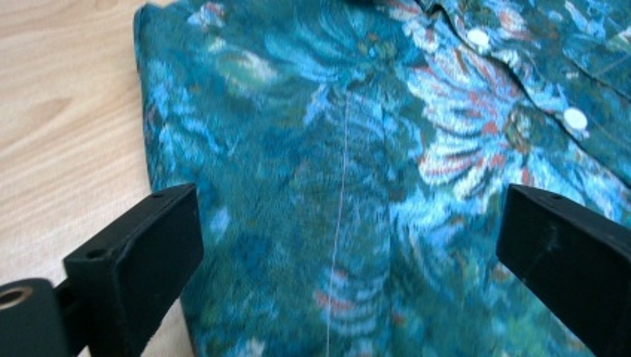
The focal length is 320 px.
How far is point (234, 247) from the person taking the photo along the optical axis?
121 mm

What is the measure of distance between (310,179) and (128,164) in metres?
0.07

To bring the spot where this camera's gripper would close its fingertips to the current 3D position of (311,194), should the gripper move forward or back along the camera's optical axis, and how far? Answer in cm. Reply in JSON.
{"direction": "forward", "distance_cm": 2.2}

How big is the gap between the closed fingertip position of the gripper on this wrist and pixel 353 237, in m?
0.02

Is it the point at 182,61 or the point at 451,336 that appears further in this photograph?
the point at 182,61

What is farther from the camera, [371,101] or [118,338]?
[371,101]

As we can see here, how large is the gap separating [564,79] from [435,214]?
12.6 cm

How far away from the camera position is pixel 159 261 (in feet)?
0.23

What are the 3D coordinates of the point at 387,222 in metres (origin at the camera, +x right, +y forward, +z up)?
(0.030, 0.134, -0.018)

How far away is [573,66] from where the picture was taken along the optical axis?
192 mm

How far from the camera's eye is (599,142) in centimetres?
16.5

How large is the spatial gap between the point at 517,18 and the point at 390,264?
18.8cm

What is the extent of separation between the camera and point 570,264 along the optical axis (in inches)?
2.73

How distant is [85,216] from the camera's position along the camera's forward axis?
12.0cm

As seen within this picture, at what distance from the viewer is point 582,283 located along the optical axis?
0.07m

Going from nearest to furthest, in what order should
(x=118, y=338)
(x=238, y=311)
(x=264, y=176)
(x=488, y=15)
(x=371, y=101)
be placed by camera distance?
(x=118, y=338)
(x=238, y=311)
(x=264, y=176)
(x=371, y=101)
(x=488, y=15)

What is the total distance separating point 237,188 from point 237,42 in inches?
3.04

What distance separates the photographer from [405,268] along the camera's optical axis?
12.6cm

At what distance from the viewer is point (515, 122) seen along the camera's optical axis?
16.7 cm

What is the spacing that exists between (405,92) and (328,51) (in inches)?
1.84

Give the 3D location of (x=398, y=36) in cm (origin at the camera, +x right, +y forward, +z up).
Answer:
(4.7, 18.3, 8.1)

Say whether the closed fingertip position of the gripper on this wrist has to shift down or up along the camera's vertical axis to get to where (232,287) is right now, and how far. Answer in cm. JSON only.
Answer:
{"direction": "down", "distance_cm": 3.1}

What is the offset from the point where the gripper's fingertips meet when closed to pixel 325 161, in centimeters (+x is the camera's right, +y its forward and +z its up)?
(-0.6, 2.9, 1.5)

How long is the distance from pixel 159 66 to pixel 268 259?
100 millimetres

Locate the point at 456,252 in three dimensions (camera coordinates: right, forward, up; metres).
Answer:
(0.057, 0.131, -0.030)

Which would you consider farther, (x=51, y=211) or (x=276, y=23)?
(x=276, y=23)

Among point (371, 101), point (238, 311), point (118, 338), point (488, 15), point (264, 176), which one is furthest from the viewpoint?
point (488, 15)
